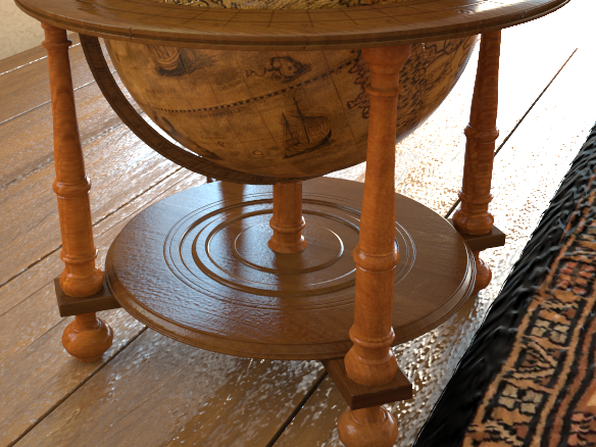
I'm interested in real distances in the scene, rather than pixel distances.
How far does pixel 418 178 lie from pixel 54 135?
1.70 metres

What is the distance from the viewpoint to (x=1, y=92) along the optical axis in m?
4.35

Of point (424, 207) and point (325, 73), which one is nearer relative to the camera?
point (325, 73)

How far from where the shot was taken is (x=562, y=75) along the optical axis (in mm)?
4593

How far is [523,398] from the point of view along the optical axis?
2219 millimetres

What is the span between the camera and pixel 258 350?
6.63ft

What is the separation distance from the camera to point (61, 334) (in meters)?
2.47

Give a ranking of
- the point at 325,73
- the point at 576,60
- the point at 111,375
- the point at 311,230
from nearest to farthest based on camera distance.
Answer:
the point at 325,73
the point at 111,375
the point at 311,230
the point at 576,60

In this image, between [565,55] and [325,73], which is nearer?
[325,73]

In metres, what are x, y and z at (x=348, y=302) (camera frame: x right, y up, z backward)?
(0.12, -0.19, -2.18)

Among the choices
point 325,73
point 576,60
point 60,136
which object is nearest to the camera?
point 325,73

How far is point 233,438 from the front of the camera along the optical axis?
82.5 inches

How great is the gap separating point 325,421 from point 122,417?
1.57 feet

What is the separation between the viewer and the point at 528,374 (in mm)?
2304

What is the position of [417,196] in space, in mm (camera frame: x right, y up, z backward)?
(427, 98, -3291)

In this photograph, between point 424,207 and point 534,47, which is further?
point 534,47

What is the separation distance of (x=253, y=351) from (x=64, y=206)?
58 centimetres

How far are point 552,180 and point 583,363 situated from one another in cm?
122

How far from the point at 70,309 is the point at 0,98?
2.37 meters

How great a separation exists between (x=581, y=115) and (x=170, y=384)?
2.52 metres

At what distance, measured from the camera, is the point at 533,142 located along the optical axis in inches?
148

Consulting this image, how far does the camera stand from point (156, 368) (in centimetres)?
233

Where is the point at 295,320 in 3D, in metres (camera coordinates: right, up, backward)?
(-0.01, -0.22, -2.10)
